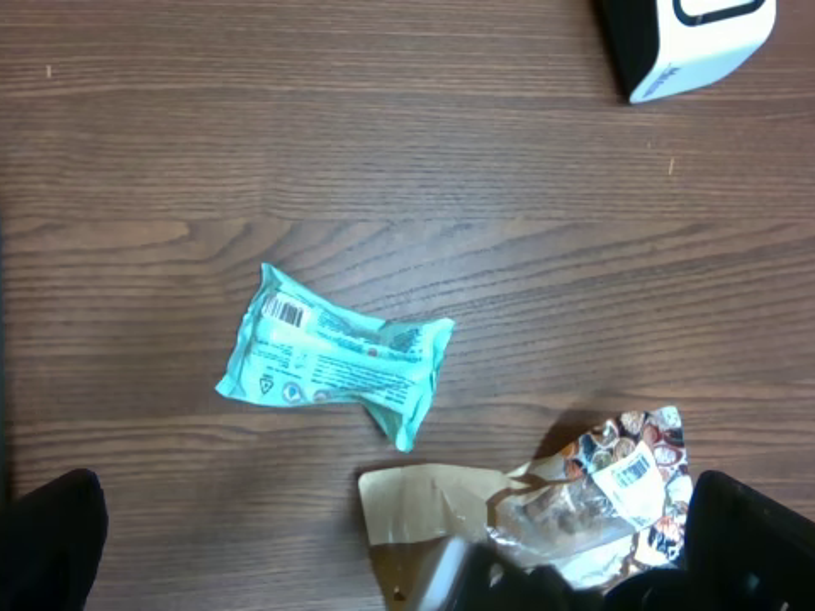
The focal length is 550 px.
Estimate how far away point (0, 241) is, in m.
0.330
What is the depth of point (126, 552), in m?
0.331
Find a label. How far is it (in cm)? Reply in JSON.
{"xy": [629, 481], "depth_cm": 31.5}
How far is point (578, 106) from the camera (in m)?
0.401
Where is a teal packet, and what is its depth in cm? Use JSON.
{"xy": [320, 353], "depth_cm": 32.8}
